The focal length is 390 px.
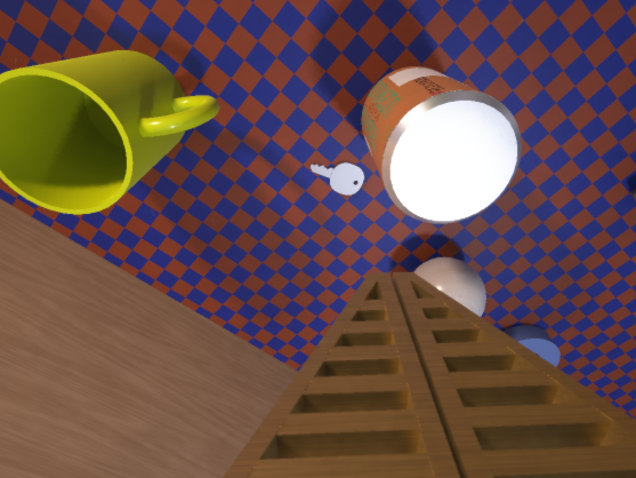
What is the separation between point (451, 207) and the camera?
214 mm

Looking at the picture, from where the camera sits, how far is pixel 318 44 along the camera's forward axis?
270 mm

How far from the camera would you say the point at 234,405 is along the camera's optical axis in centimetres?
73.6

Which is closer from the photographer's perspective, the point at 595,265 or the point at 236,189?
the point at 236,189

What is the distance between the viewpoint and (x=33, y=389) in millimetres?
531

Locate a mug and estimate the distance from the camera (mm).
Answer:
[75,134], 271 mm

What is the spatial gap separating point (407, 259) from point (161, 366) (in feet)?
1.719

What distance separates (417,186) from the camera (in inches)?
8.17

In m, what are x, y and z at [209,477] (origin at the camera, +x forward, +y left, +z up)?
(0.614, 0.169, -0.371)

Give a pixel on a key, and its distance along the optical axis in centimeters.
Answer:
(341, 176), 31.8 centimeters

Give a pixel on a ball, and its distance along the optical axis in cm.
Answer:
[456,281], 31.3 cm

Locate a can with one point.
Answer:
(440, 144)

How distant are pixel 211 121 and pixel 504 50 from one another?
0.222m

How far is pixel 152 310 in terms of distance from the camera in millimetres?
754

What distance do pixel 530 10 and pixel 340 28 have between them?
0.131m

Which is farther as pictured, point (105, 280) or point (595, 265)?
point (105, 280)

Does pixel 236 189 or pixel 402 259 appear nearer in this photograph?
pixel 236 189

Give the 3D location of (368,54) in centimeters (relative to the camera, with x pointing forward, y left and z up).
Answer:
(27.3, -3.6, 13.3)

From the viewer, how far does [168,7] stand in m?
0.258

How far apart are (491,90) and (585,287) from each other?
23.0cm

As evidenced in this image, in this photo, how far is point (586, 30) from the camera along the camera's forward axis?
26.7cm
